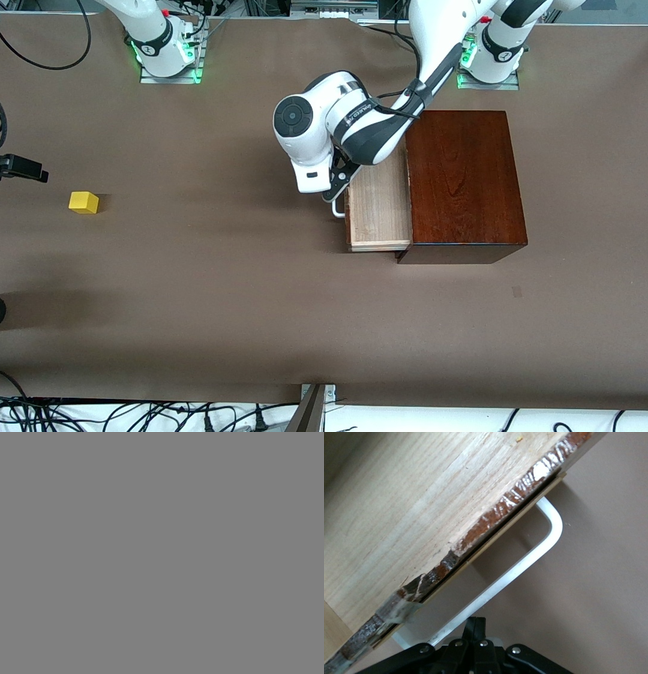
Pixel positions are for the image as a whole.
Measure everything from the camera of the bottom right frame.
larger camera distance the spot at 567,600 or the spot at 441,638: spot at 567,600
nearer to lens (the spot at 624,663 / the spot at 477,482): spot at 477,482
the spot at 425,515 depth value (inches): 7.5
the spot at 364,576 z-depth (inches): 8.3
estimated depth of the spot at 555,589 (inches): 11.0
